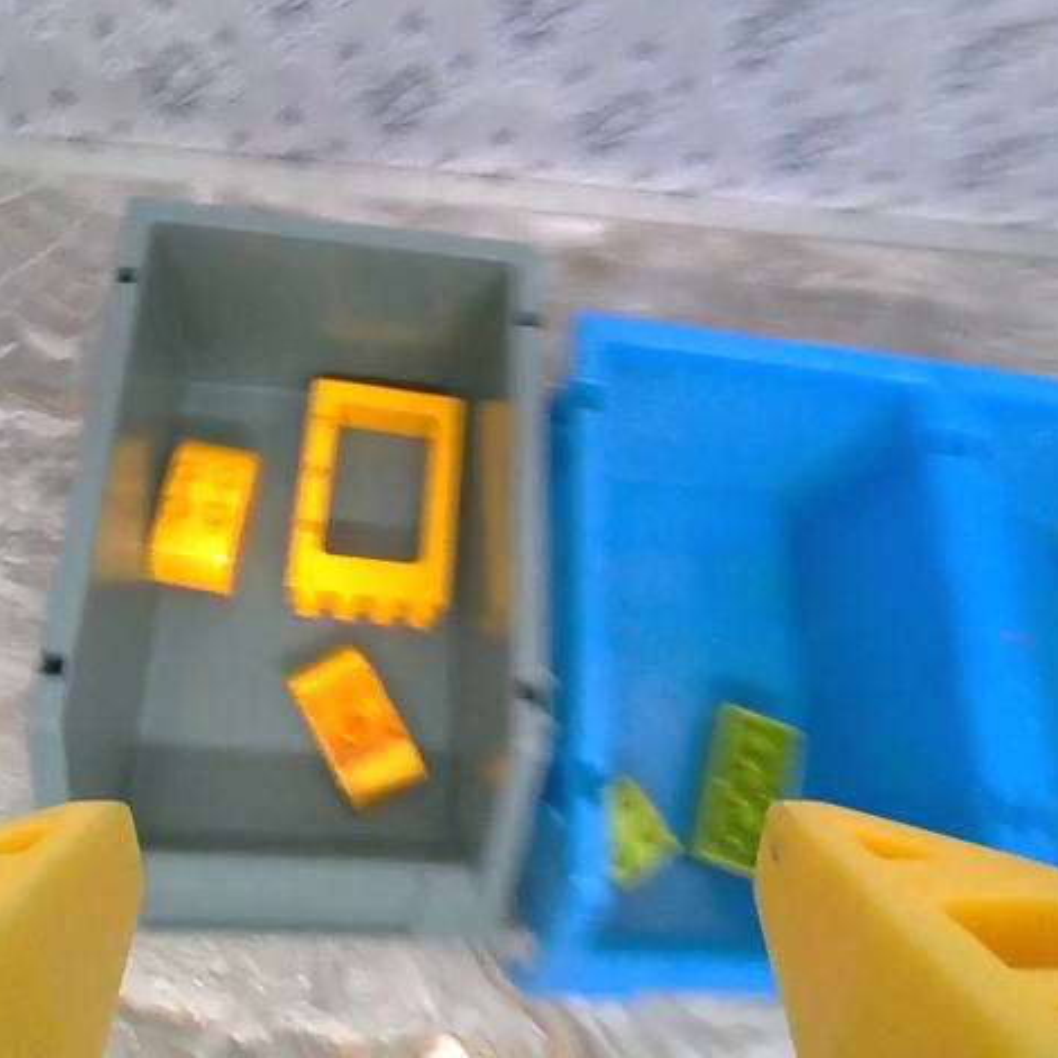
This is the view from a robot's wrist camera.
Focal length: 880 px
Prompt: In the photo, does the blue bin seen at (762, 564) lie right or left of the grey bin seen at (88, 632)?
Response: right

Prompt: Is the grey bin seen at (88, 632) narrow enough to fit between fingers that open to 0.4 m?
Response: yes

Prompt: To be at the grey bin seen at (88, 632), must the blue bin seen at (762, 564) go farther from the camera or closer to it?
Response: closer

